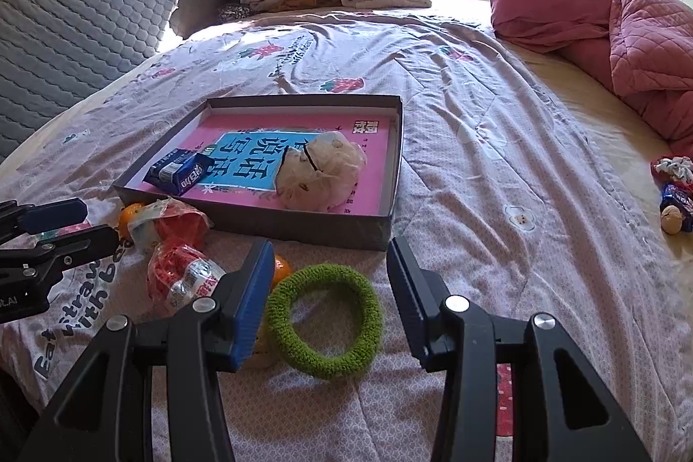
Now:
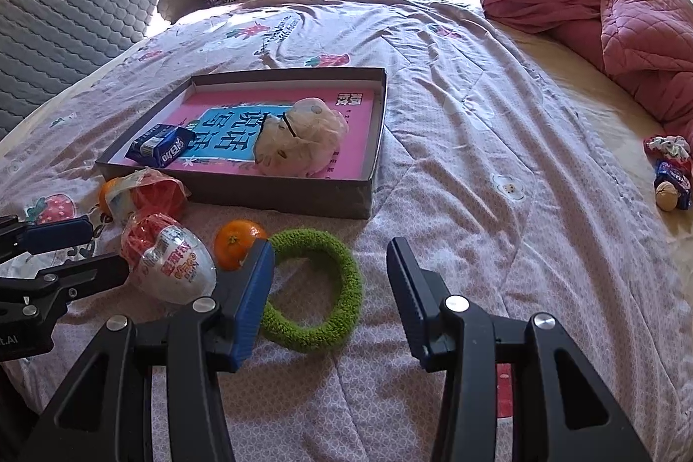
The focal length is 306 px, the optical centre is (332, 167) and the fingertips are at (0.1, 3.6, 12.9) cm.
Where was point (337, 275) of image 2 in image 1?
[358, 307]
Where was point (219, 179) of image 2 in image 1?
[240, 210]
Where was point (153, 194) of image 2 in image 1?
[177, 225]
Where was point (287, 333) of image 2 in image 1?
[309, 359]
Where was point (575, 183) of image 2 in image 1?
[583, 211]
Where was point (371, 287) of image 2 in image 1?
[390, 318]
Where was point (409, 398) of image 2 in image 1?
[424, 420]
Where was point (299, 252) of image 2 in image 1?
[322, 285]
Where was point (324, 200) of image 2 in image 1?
[344, 233]
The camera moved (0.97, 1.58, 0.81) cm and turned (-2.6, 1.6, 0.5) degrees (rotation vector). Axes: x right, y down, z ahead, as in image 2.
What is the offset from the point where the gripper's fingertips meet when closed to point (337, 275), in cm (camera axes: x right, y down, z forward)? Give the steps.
In image 1: (358, 307)
Lens distortion: too large to triangulate
Depth ≈ 19.0 cm
Right of the camera ≈ 0.3 cm
Down from the camera ≈ 7.1 cm
From the fingertips = (right, down, depth) − fingertips = (0.3, 7.1, 19.0) − (0.1, 3.6, 12.9) = (0.2, 3.5, 6.1) cm
Between the fingers? no
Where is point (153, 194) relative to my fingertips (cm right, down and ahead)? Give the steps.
In image 1: (177, 225)
Lens distortion: too large to triangulate
Depth ≈ 19.7 cm
Right of the camera ≈ -13.2 cm
Down from the camera ≈ 2.0 cm
From the fingertips = (right, down, depth) − fingertips = (-13.2, 2.0, 19.7) − (0.1, 3.6, 12.9) = (-13.3, -1.6, 6.8) cm
Between the fingers? no
